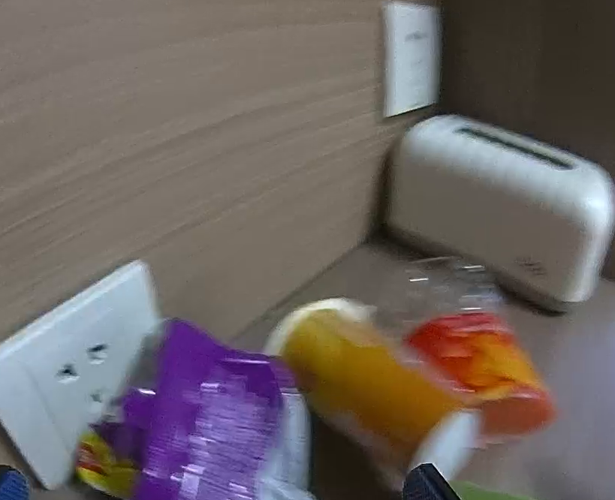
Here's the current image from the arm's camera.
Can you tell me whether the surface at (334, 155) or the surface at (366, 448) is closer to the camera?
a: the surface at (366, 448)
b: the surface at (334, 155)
a
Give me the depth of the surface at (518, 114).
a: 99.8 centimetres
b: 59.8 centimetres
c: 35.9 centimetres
c
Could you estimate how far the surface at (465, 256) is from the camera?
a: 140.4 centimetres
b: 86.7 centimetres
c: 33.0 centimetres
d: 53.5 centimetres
c
